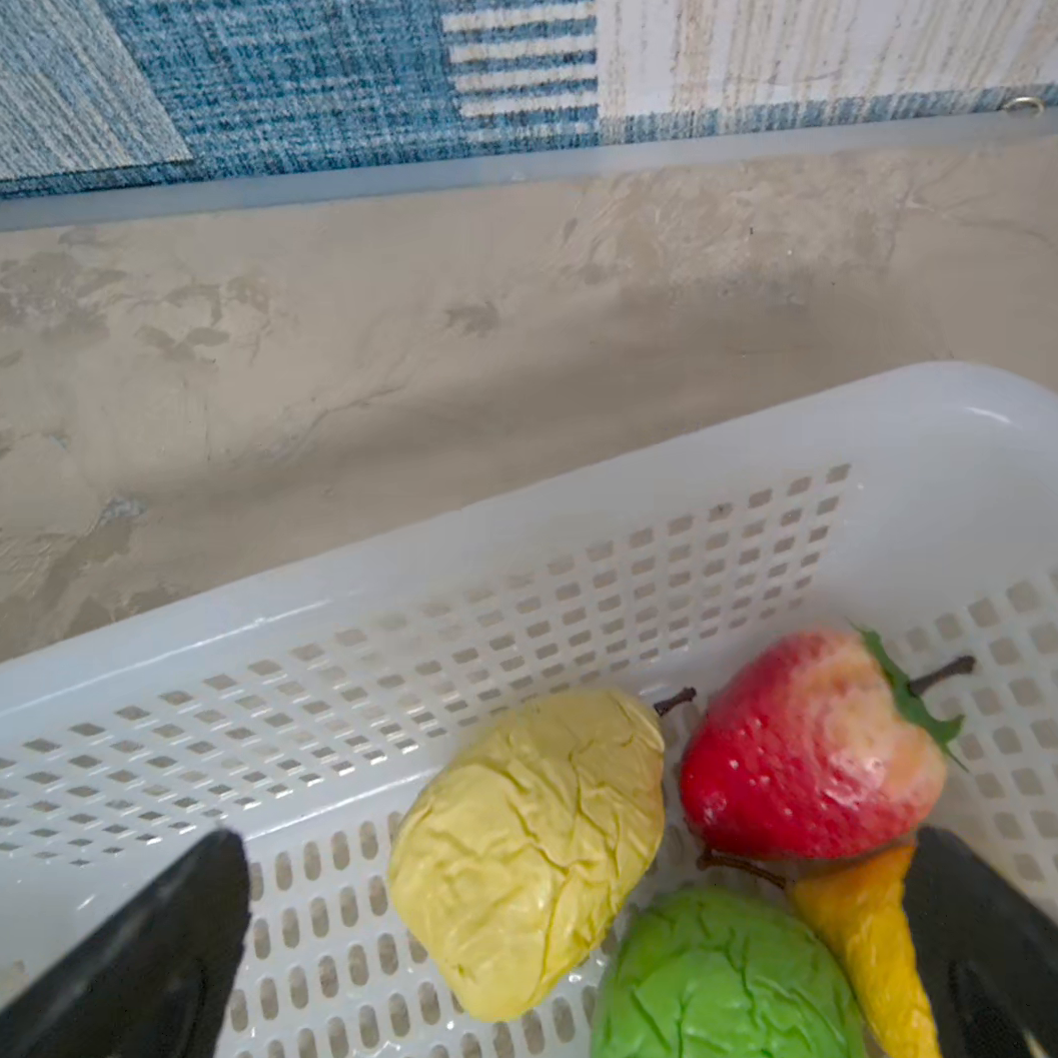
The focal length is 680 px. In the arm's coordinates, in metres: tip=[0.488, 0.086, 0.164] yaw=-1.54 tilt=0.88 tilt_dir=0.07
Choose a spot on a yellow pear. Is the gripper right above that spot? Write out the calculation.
Yellow pear: at (533, 849)
Going straight down, the gripper lands at: (589, 850)
Offset right in the picture ≈ -0.013 m
Offset up in the picture ≈ 0.000 m
Picture right, in the arm's axes = (cos(yaw), sin(yaw)) = (cos(-1.54), sin(-1.54)) = (0.031, -1.000)
Picture up, in the arm's axes = (-sin(yaw), cos(yaw)) = (1.000, 0.031)
Move = offset right * picture right + offset up * picture up = -0.013 * (0.031, -1.000) + 0.000 * (1.000, 0.031) = (0.000, 0.013) m
New position = tip + move = (0.488, 0.086) + (0.000, 0.013) = (0.488, 0.099) m
Distance to move = sqrt(0.000^2 + 0.013^2) = 0.013 m
Lined up (within 0.02 m)? 0.013 < 0.02, so yes
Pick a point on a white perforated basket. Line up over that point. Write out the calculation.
White perforated basket: at (252, 619)
Going straight down, the gripper lands at: (589, 850)
Offset right in the picture ≈ -0.072 m
Offset up in the picture ≈ 0.045 m
Picture right, in the arm's axes = (cos(yaw), sin(yaw)) = (cos(-1.54), sin(-1.54)) = (0.031, -1.000)
Picture up, in the arm's axes = (-sin(yaw), cos(yaw)) = (1.000, 0.031)
Move = offset right * picture right + offset up * picture up = -0.072 * (0.031, -1.000) + 0.045 * (1.000, 0.031) = (0.043, 0.073) m
New position = tip + move = (0.488, 0.086) + (0.043, 0.073) = (0.531, 0.159) m
Distance to move = sqrt(0.043^2 + 0.073^2) = 0.085 m
Already lined up (within 0.02 m)? 0.085 >= 0.02, so no
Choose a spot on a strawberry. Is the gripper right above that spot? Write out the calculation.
Strawberry: at (803, 744)
Going straight down, the gripper lands at: (589, 850)
Offset right in the picture ≈ 0.058 m
Offset up in the picture ≈ 0.023 m
Picture right, in the arm's axes = (cos(yaw), sin(yaw)) = (cos(-1.54), sin(-1.54)) = (0.031, -1.000)
Picture up, in the arm's axes = (-sin(yaw), cos(yaw)) = (1.000, 0.031)
Move = offset right * picture right + offset up * picture up = 0.058 * (0.031, -1.000) + 0.023 * (1.000, 0.031) = (0.025, -0.057) m
New position = tip + move = (0.488, 0.086) + (0.025, -0.057) = (0.513, 0.029) m
Distance to move = sqrt(0.025^2 + (-0.057)^2) = 0.062 m
Lined up (within 0.02 m)? 0.062 >= 0.02, so no
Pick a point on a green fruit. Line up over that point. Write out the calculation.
Green fruit: at (731, 994)
Going straight down, the gripper lands at: (589, 850)
Offset right in the picture ≈ 0.032 m
Offset up in the picture ≈ -0.028 m
Picture right, in the arm's axes = (cos(yaw), sin(yaw)) = (cos(-1.54), sin(-1.54)) = (0.031, -1.000)
Picture up, in the arm's axes = (-sin(yaw), cos(yaw)) = (1.000, 0.031)
Move = offset right * picture right + offset up * picture up = 0.032 * (0.031, -1.000) + (-0.028) * (1.000, 0.031) = (-0.027, -0.033) m
New position = tip + move = (0.488, 0.086) + (-0.027, -0.033) = (0.461, 0.053) m
Distance to move = sqrt((-0.027)^2 + (-0.033)^2) = 0.043 m
Already lined up (within 0.02 m)? 0.043 >= 0.02, so no
